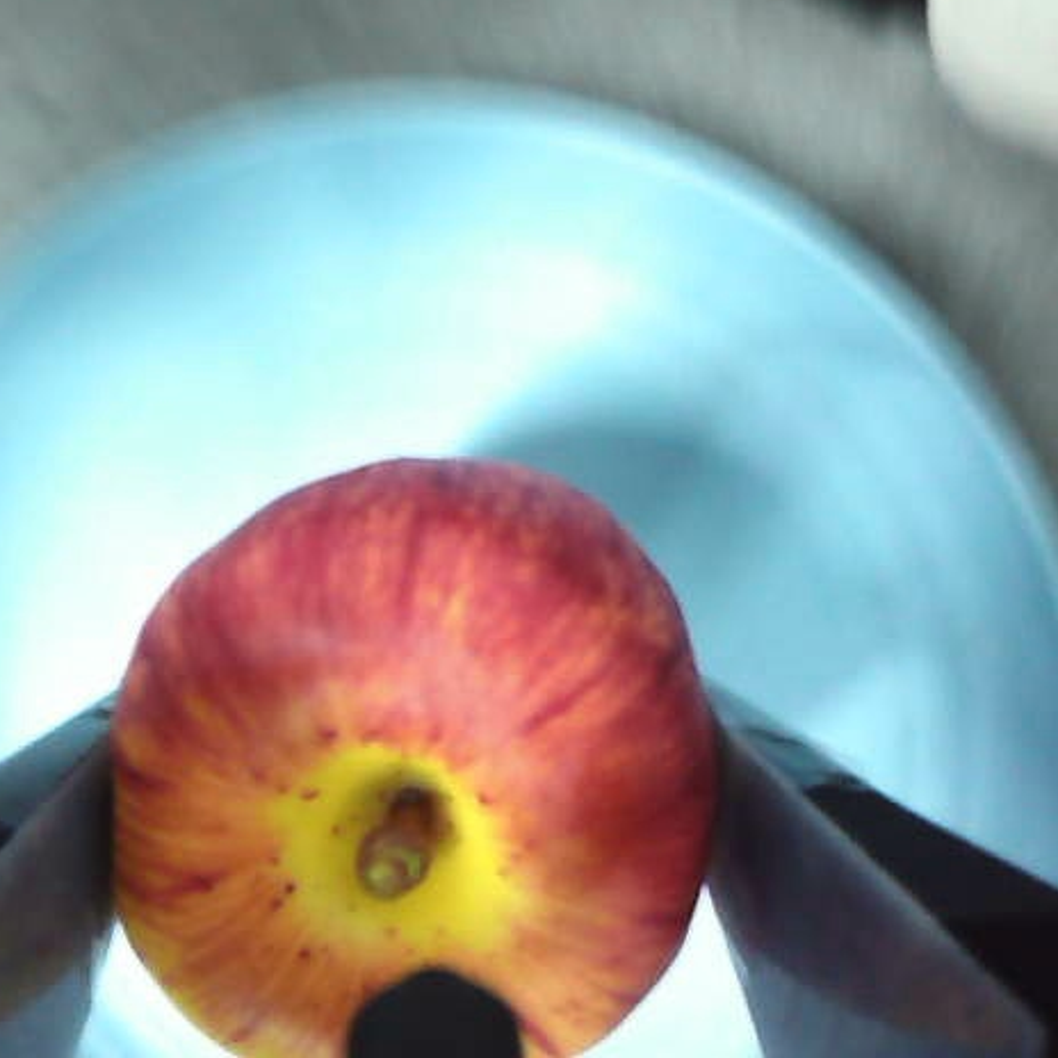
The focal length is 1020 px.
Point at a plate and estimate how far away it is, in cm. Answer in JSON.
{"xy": [334, 281], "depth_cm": 18.2}
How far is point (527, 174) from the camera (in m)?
0.17
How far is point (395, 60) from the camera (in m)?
0.19
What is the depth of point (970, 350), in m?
0.17
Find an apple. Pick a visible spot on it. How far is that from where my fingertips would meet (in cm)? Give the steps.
Where the fingertips would meet: pixel (418, 705), depth: about 13.4 cm
Apple: pixel (413, 728), depth: about 9.4 cm
Forward = object depth - fingertip depth = 9.4 - 13.4 = -4.0 cm
Right of the fingertips: about 0.0 cm
Down from the fingertips: about -0.6 cm
Total distance = sqrt(forward^2 + right^2 + down^2) = sqrt((-4.0)^2 + 0.0^2 + (-0.6)^2) = 4.0 cm
